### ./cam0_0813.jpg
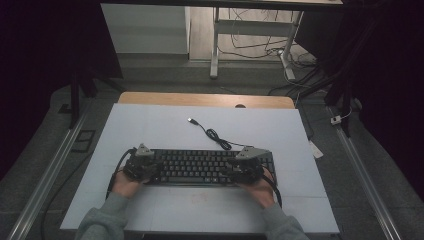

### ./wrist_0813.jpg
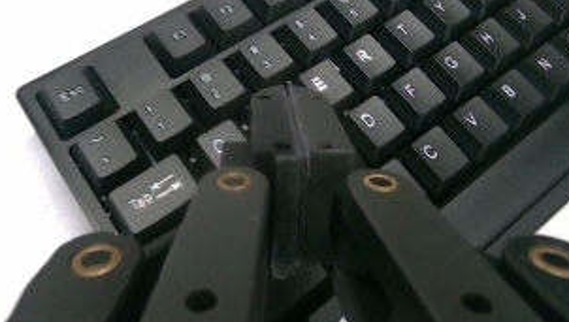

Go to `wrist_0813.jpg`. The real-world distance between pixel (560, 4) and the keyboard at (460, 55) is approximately 4.9 centimetres.
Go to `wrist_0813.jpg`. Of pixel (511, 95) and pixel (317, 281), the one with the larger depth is pixel (511, 95).
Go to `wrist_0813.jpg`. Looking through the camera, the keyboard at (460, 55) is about 14.0 centimetres away.
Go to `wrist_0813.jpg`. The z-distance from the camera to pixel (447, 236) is 6.5 centimetres.
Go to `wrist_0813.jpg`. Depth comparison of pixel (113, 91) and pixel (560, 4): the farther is pixel (560, 4).
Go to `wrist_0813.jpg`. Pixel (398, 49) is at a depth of 14.0 centimetres.
